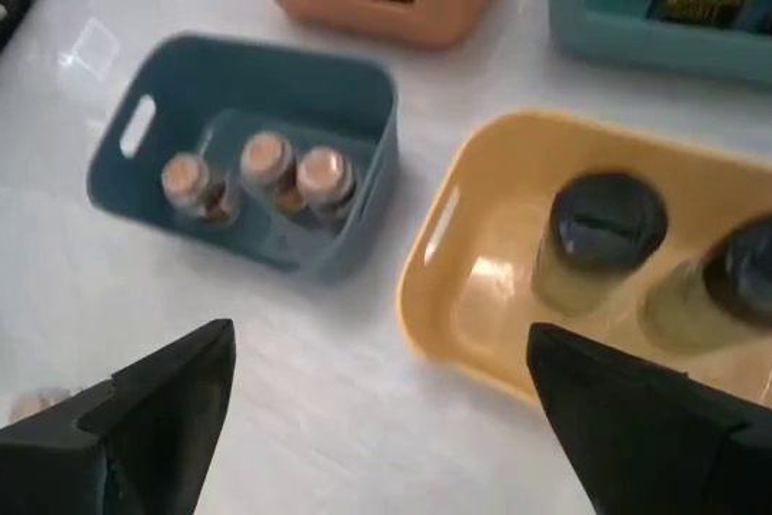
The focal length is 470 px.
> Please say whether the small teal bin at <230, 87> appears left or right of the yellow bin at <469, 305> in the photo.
left
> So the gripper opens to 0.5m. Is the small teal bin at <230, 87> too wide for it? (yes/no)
no
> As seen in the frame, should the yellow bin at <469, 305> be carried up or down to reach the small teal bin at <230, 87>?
up
